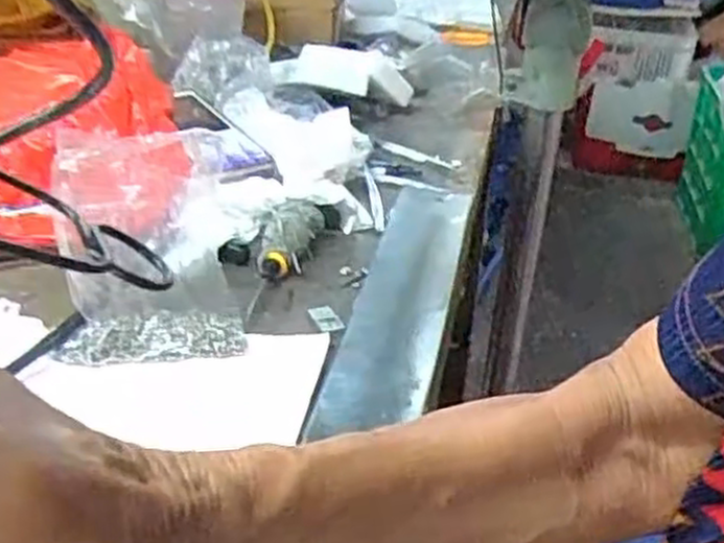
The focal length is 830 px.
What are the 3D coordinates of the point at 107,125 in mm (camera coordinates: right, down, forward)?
(-179, -101, 616)

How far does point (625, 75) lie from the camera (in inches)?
106.36

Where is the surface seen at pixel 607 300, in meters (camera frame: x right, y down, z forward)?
(0.643, 0.075, 2.142)

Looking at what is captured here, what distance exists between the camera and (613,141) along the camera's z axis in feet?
8.560

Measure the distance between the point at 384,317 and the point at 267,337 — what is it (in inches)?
2.71

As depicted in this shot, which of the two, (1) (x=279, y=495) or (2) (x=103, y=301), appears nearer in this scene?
(1) (x=279, y=495)

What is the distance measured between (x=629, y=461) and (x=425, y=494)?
0.091 meters

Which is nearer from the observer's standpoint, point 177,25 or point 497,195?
point 177,25

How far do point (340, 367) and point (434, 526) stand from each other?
7.96 inches

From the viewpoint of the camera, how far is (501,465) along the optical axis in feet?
0.821

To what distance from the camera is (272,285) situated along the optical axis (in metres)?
0.515

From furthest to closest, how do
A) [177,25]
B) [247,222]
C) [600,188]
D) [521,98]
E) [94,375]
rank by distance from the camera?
[600,188]
[521,98]
[177,25]
[247,222]
[94,375]

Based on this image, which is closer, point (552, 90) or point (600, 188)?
point (552, 90)

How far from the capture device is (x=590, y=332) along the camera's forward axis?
202.4 centimetres

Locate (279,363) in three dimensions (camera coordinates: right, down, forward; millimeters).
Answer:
(-45, 51, 461)

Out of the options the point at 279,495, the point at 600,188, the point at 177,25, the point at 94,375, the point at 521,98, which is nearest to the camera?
the point at 279,495

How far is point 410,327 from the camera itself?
0.473m

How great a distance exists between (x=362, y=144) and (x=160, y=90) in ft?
0.548

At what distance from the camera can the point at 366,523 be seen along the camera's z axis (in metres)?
0.224

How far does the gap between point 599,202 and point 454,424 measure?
90.70 inches

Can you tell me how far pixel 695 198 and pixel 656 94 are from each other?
663mm

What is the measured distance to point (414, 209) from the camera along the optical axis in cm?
61.4

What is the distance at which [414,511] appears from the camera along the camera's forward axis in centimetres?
23.2
